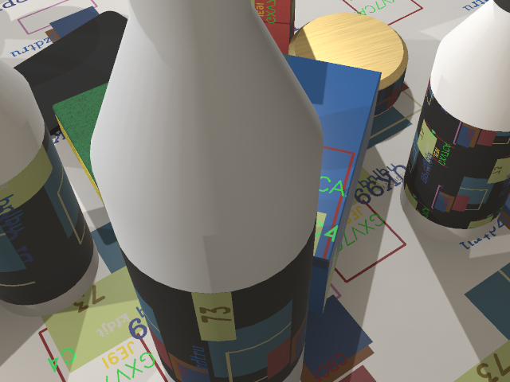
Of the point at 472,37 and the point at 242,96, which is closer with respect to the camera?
the point at 242,96

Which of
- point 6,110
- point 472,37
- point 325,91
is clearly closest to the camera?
point 6,110

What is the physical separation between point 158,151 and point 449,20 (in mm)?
417

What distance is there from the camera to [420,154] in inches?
14.63

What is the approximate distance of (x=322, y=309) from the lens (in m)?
0.371

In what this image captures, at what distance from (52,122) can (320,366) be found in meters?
0.253

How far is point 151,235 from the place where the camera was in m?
0.197

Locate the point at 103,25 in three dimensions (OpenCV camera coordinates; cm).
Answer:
(-12.2, -13.4, 52.4)

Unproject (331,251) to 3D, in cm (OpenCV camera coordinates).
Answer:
(3.9, 3.1, 33.1)

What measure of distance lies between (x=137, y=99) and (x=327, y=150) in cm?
20.9

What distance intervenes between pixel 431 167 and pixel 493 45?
85mm

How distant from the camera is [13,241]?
31.9cm

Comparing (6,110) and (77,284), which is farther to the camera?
(77,284)

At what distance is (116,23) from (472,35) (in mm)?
311

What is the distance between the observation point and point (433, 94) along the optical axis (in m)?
0.337

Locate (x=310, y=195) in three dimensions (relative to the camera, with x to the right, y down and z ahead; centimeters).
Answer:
(1.8, 0.1, 20.8)

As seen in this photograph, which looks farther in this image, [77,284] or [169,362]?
[77,284]

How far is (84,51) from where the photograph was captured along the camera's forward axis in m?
0.505

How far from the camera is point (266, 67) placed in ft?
0.580

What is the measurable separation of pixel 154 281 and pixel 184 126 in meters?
0.071

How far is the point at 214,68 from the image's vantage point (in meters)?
0.166

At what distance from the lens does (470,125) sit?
1.065 feet

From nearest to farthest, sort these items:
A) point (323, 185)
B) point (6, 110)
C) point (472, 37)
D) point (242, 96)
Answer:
point (242, 96), point (6, 110), point (472, 37), point (323, 185)
